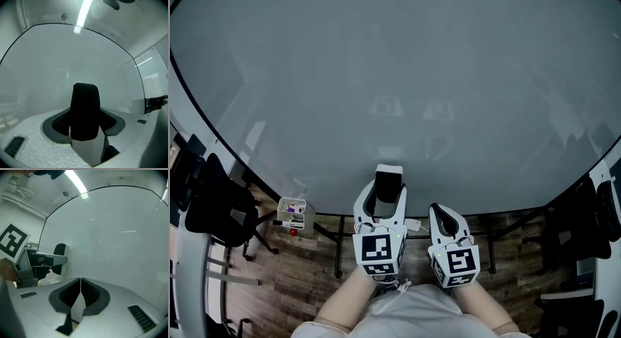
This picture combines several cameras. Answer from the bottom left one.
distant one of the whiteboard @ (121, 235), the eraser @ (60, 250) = eraser
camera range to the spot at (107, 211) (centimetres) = 15
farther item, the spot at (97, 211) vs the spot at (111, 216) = spot at (97, 211)
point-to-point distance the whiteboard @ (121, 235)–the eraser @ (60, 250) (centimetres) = 20
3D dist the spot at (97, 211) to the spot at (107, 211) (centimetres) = 4
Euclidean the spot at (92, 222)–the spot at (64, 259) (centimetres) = 17
